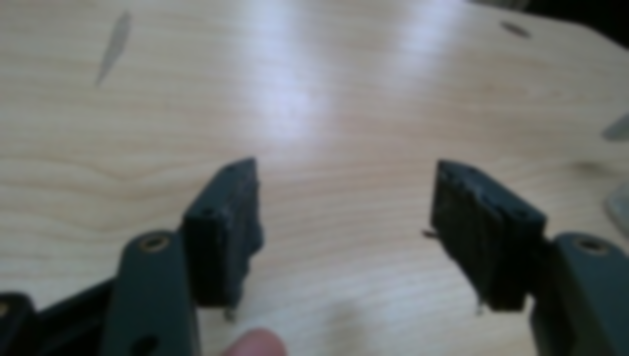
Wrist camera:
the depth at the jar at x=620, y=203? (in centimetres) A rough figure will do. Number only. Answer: 21
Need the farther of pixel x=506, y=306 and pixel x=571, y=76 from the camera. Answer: pixel x=571, y=76
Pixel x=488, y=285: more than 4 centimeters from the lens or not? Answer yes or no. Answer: yes
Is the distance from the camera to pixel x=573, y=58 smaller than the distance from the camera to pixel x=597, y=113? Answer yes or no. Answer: no
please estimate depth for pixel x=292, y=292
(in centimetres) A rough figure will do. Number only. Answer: 12
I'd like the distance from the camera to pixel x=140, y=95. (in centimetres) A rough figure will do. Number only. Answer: 17
